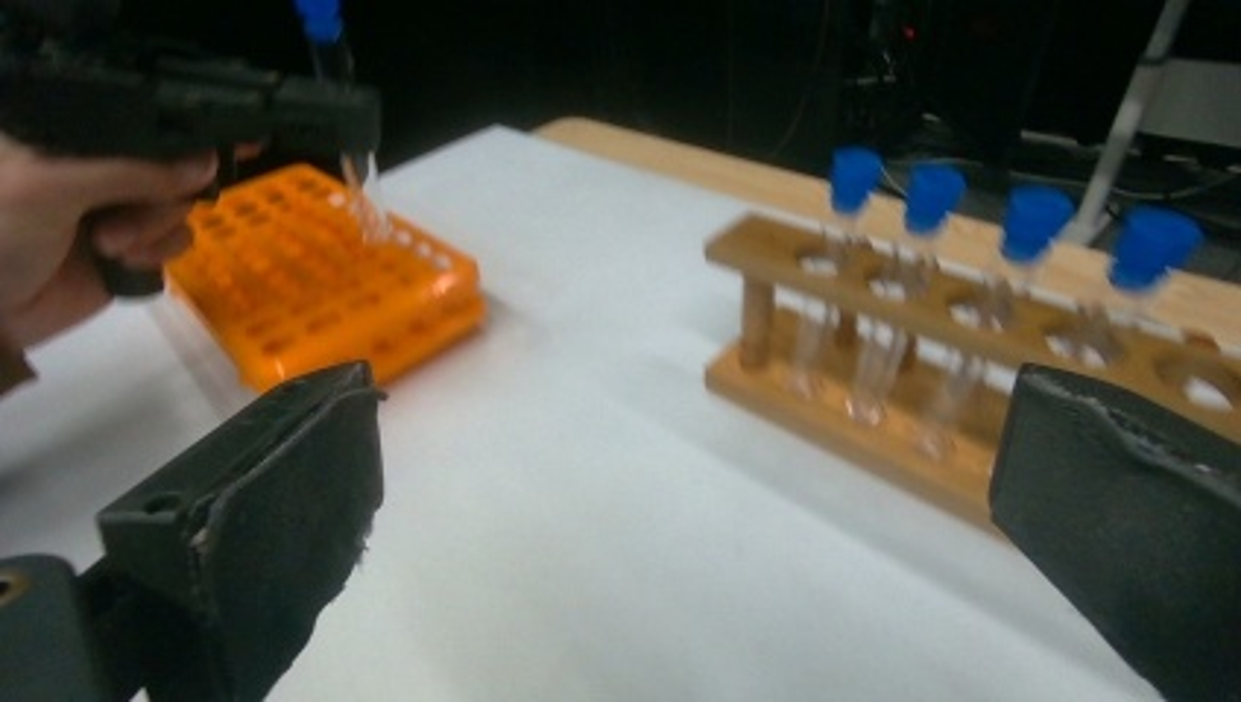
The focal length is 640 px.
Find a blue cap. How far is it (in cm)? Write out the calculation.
Position in the image: (1160, 235)
Endpoints: (1143, 289), (1169, 212)
Size in pixels = √((1169 − 1143)² + (289 − 212)²) = 81 px
Actual size ≈ 2.2 cm
Distance = focal length × actual size ÷ size in pixels = 640 × 2.2 ÷ 81 = 17.4 cm
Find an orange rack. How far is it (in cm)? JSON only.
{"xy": [308, 299], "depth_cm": 33.7}
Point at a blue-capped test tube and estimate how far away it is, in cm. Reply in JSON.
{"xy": [938, 182], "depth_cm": 20.7}
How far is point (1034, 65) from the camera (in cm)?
137.3
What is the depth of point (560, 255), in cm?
44.1
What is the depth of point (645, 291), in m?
0.397
